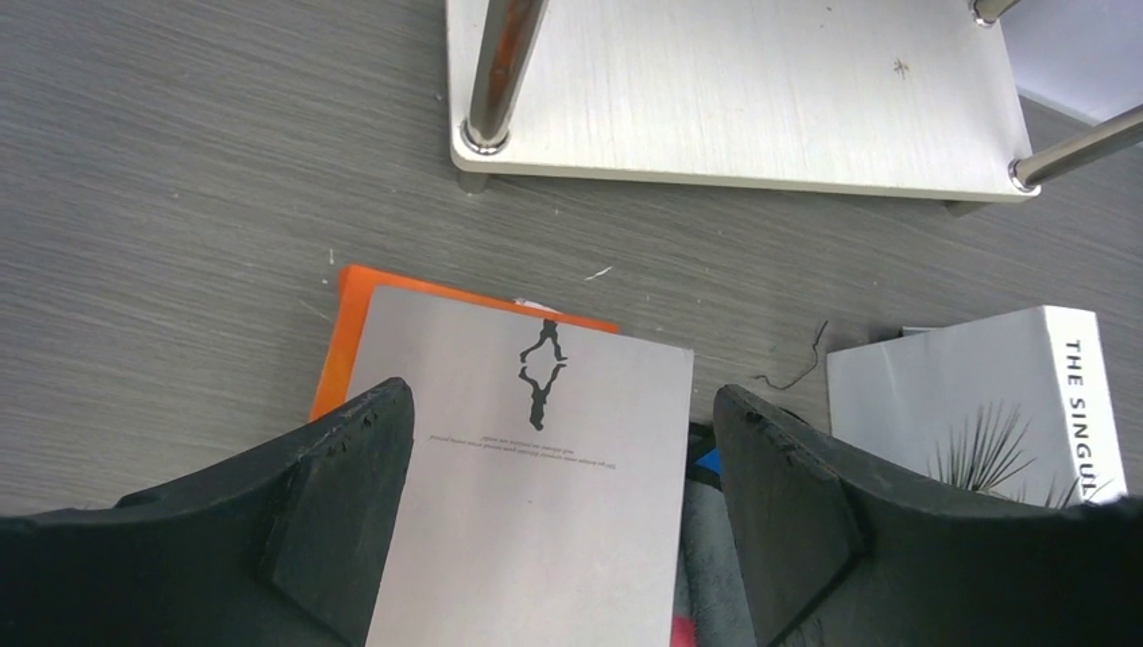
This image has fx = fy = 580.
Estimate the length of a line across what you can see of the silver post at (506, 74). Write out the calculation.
Physical span ≈ 2.4 cm
Opposite edges: (477, 66), (522, 79)
Span in pixels = √((522 - 477)² + (79 - 66)²) = 47 px
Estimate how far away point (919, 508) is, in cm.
6.8
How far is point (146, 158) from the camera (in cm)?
36.5
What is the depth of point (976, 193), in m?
0.477
